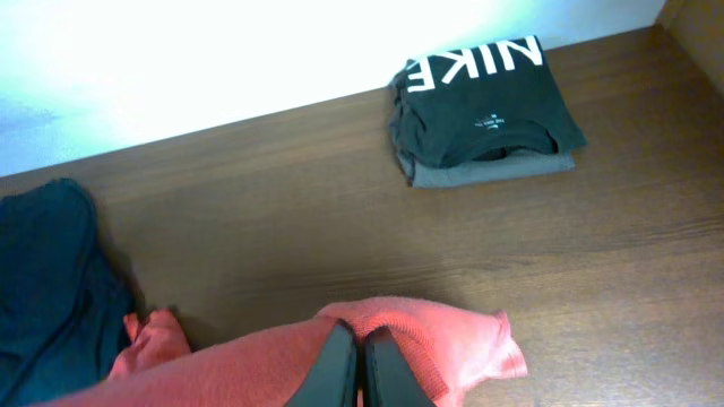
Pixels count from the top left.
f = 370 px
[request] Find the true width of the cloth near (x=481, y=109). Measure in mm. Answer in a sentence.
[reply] The estimated width of the cloth near (x=481, y=109) is 280 mm.
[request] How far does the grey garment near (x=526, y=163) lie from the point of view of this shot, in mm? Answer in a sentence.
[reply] The camera is separated from the grey garment near (x=526, y=163) by 581 mm.
